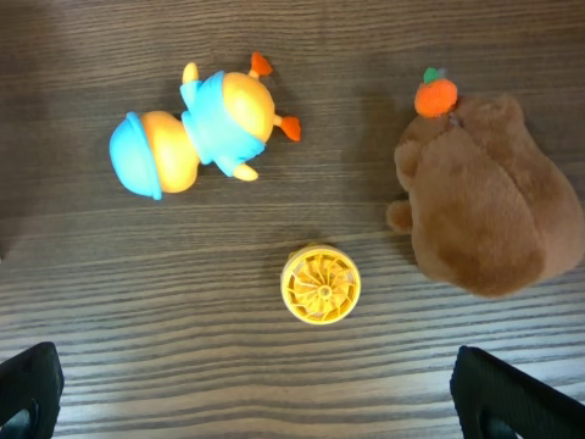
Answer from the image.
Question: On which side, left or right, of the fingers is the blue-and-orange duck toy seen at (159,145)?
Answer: Left

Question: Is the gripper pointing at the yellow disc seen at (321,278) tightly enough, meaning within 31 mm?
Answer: Nope

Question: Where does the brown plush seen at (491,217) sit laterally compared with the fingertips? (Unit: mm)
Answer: 111 mm right

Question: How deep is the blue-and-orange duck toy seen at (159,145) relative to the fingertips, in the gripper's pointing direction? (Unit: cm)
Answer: 15.1 cm

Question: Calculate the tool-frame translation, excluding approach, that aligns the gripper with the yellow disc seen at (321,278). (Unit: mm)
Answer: 38 mm right, 68 mm down

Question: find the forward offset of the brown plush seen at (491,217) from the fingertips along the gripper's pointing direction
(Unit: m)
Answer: 0.101 m

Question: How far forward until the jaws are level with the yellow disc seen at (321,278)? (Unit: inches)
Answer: 5.5 in

